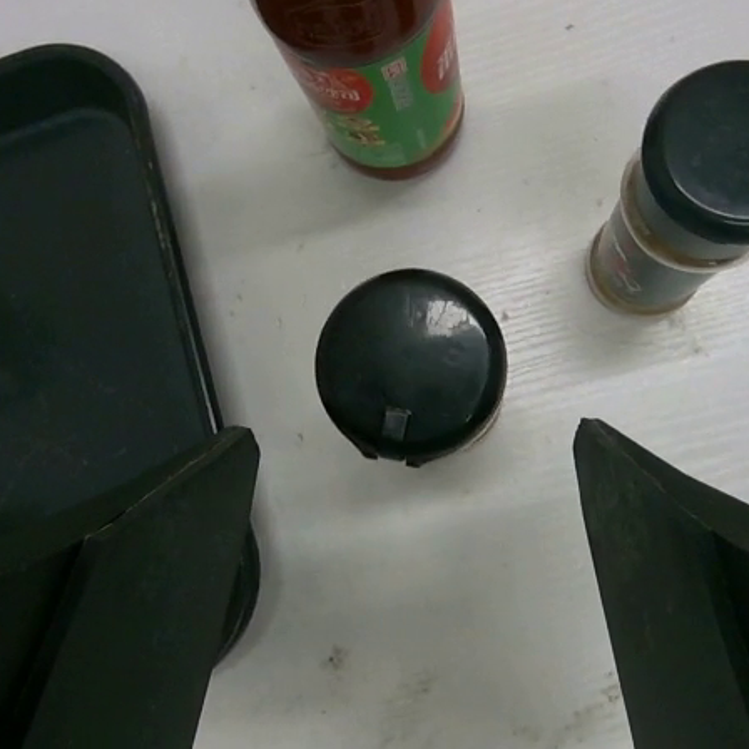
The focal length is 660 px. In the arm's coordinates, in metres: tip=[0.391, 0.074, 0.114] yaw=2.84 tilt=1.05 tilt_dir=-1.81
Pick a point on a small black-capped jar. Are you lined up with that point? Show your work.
Small black-capped jar: at (736, 164)
Where the gripper would land if it went straight down: (414, 438)
Gap right in the picture ≈ 0.071 m
Gap up in the picture ≈ 0.056 m
Picture right, in the arm's axes = (cos(yaw), sin(yaw)) = (cos(2.84), sin(2.84)) = (-0.955, 0.297)
Picture up, in the arm's axes = (-sin(yaw), cos(yaw)) = (-0.297, -0.955)
Move = gap right · picture right + gap up · picture up = 0.071 · (-0.955, 0.297) + 0.056 · (-0.297, -0.955) = (-0.084, -0.032) m
Target = tip + move = (0.391, 0.074) + (-0.084, -0.032) = (0.307, 0.042) m
Distance to move = √((-0.084)² + (-0.032)²) = 0.090 m
Lined up (within 0.02 m)? 0.090 ≥ 0.02, so no
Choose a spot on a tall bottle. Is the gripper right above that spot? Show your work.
Tall bottle: at (356, 17)
Where the gripper would land if it went straight down: (414, 438)
Gap right in the picture ≈ -0.011 m
Gap up in the picture ≈ 0.100 m
Picture right, in the arm's axes = (cos(yaw), sin(yaw)) = (cos(2.84), sin(2.84)) = (-0.955, 0.297)
Picture up, in the arm's axes = (-sin(yaw), cos(yaw)) = (-0.297, -0.955)
Move = gap right · picture right + gap up · picture up = -0.011 · (-0.955, 0.297) + 0.100 · (-0.297, -0.955) = (-0.019, -0.099) m
Target = tip + move = (0.391, 0.074) + (-0.019, -0.099) = (0.372, -0.025) m
Distance to move = √((-0.019)² + (-0.099)²) = 0.101 m
Lined up (within 0.02 m)? 0.101 ≥ 0.02, so no
